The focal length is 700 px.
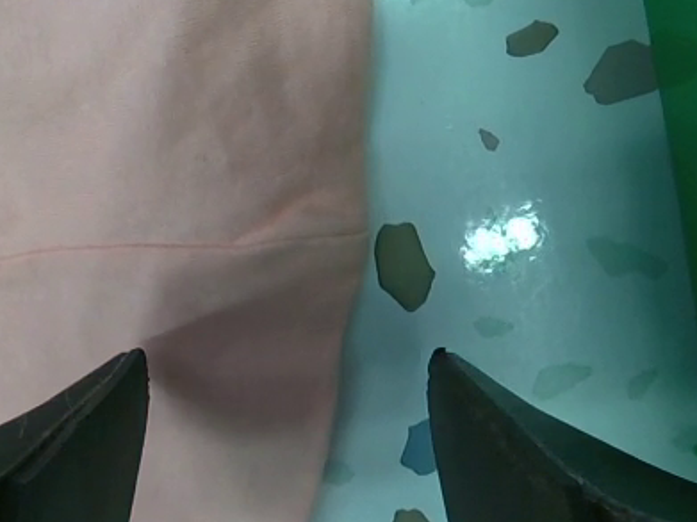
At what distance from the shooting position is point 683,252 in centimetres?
15.9

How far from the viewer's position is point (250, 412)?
16.6 centimetres

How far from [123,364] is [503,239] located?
0.278ft

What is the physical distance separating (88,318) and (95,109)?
47 millimetres

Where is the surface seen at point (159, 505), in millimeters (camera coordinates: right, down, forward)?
(-48, 62, 172)

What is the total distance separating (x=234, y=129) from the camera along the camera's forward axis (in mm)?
148

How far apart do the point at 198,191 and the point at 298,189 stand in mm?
22

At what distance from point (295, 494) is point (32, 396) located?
0.224 ft

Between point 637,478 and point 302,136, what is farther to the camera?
point 302,136

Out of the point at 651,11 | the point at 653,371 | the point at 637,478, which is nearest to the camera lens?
the point at 637,478

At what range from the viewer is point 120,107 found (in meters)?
0.146

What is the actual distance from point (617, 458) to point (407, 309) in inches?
2.87

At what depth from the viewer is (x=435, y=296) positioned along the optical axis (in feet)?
0.524

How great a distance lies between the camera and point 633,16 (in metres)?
0.146

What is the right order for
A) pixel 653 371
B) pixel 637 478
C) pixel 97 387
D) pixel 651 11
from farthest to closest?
pixel 653 371 → pixel 651 11 → pixel 97 387 → pixel 637 478

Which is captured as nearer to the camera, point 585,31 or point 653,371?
point 585,31

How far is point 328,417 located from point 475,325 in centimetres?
4.1

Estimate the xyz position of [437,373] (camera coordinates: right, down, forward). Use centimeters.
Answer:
(1.9, 2.4, 15.1)

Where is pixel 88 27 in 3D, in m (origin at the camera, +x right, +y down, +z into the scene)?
(-0.054, -0.048, 0.142)

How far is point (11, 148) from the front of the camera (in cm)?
14.7

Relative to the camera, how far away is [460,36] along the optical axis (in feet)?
0.477

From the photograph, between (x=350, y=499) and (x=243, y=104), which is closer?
(x=243, y=104)

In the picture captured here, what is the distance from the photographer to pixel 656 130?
0.499 feet
